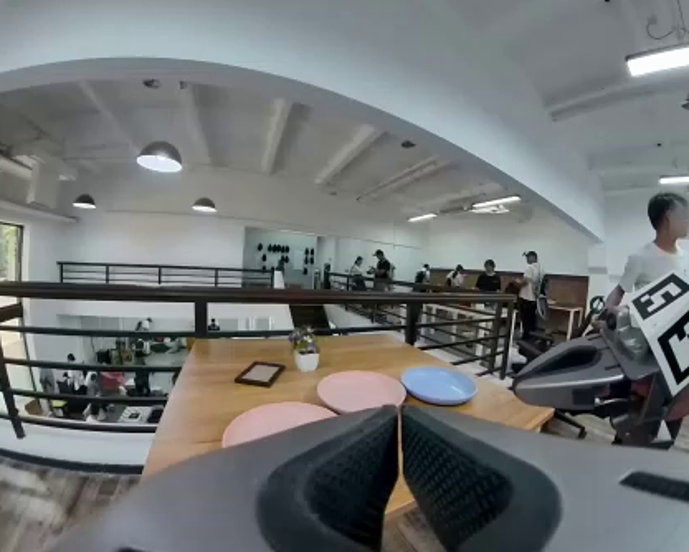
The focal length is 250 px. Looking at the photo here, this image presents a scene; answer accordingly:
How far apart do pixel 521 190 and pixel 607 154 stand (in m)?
2.369

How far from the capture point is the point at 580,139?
239.6 cm

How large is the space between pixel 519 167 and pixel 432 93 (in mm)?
1210

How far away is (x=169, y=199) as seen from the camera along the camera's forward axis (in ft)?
17.197

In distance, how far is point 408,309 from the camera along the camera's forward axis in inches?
65.81

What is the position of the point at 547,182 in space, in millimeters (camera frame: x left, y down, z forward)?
(-2349, -1164, 2263)

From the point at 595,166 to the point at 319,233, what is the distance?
20.459 feet

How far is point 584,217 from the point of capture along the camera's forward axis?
107.06 inches

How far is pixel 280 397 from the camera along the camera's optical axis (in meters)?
0.659

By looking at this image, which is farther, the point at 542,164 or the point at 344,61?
the point at 542,164

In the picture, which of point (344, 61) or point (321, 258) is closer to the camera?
point (344, 61)

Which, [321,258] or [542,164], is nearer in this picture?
[542,164]

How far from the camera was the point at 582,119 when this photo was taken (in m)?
2.055

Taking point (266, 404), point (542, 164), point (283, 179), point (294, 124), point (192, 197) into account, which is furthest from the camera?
point (283, 179)

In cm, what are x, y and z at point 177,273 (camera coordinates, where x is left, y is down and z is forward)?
(400.5, -8.7, 563.9)

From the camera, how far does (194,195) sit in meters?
5.486

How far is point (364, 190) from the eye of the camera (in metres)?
6.505

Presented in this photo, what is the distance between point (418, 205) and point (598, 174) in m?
4.347

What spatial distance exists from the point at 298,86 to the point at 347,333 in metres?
1.508

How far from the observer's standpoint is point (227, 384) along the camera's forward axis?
0.702 m

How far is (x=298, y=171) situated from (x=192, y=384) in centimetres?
623.2

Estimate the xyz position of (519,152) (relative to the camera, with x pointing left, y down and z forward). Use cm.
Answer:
(-175.8, -132.6, 204.9)

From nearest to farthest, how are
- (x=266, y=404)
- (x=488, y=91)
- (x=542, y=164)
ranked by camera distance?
(x=266, y=404), (x=488, y=91), (x=542, y=164)
